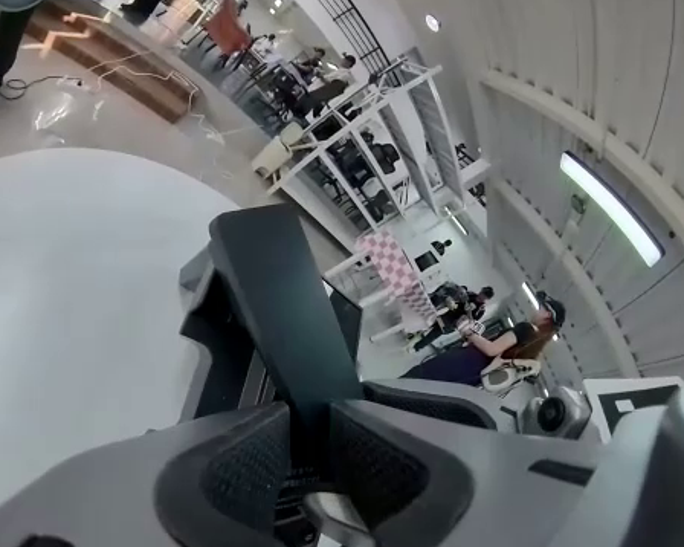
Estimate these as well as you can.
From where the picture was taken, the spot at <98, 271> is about 0.1 m away.
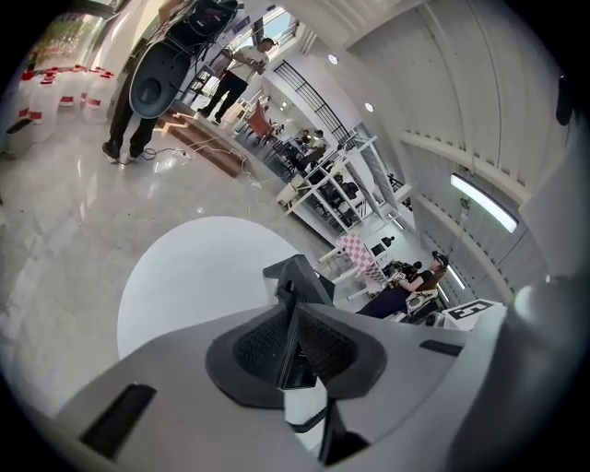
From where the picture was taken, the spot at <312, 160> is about 3.2 m away.
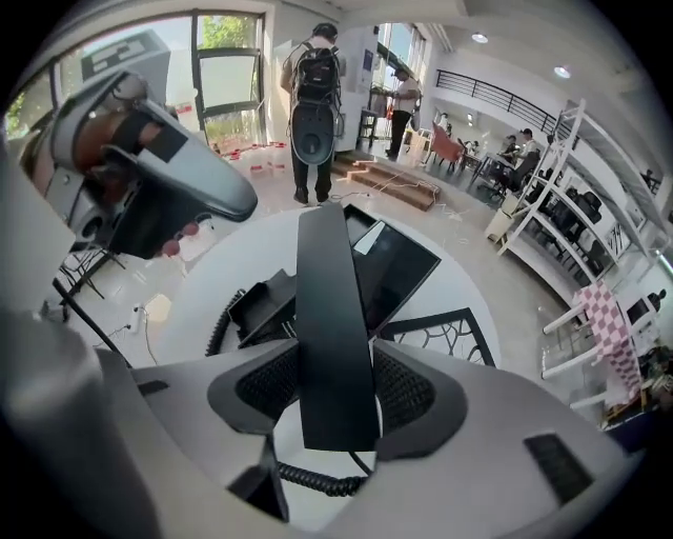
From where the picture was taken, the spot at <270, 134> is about 1.8 m away.
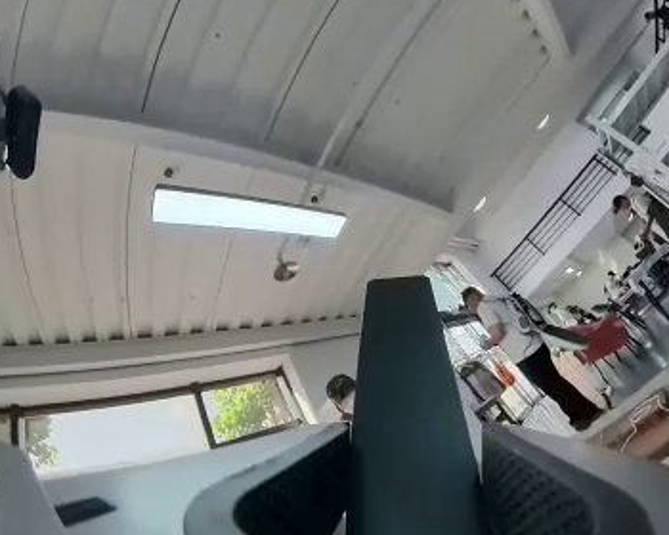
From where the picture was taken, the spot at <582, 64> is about 1.7 m away.
